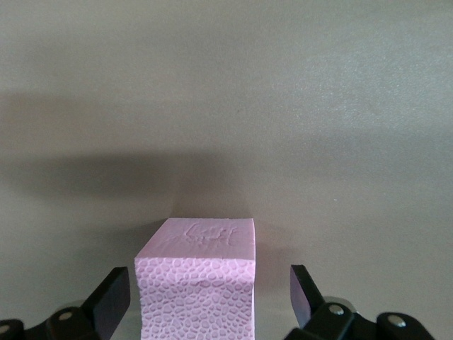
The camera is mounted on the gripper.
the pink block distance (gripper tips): 1.4 in.
